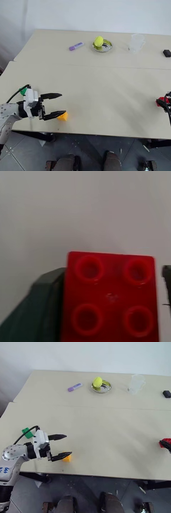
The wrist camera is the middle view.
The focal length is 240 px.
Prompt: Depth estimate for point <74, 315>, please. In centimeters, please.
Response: about 7.9 cm

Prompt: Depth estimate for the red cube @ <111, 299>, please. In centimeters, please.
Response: about 8.2 cm

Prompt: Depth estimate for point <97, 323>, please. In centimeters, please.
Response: about 7.8 cm

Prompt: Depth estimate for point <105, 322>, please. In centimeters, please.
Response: about 8.0 cm

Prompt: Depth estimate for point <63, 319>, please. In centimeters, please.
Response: about 8.2 cm

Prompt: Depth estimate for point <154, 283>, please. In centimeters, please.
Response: about 8.3 cm

